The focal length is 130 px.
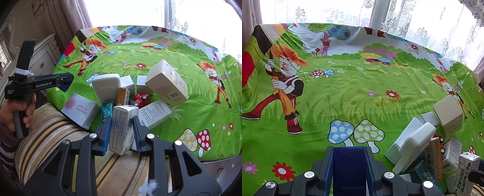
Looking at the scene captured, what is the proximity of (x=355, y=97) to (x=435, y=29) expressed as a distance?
0.708 m

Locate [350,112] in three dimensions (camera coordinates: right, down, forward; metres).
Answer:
(-0.025, 0.027, 0.256)

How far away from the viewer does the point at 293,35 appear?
378 mm

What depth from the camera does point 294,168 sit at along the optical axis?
0.151 metres

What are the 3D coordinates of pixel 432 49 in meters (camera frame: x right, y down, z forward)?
(0.434, -0.313, 0.702)

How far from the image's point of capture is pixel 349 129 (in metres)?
0.227

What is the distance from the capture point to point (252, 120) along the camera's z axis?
0.152 metres

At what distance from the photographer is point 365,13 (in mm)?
572

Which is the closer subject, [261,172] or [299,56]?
[261,172]

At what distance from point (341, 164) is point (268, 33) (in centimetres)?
34.7

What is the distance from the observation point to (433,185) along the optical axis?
2.31 inches

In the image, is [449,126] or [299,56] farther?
[299,56]

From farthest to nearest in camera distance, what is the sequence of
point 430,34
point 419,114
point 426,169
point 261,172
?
1. point 430,34
2. point 419,114
3. point 426,169
4. point 261,172

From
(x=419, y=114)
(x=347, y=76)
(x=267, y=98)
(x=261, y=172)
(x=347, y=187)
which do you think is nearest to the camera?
(x=347, y=187)

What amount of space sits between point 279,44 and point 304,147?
27.8 cm

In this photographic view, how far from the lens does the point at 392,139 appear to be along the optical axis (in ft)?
0.766

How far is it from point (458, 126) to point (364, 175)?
26.4cm

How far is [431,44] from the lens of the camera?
683 mm

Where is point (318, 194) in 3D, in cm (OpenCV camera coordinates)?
(-2.4, 5.5, 5.7)

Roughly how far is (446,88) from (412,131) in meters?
0.389

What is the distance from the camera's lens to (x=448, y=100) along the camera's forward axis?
227 mm

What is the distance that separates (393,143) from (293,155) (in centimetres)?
15.3

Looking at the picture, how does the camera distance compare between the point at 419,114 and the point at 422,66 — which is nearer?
the point at 419,114
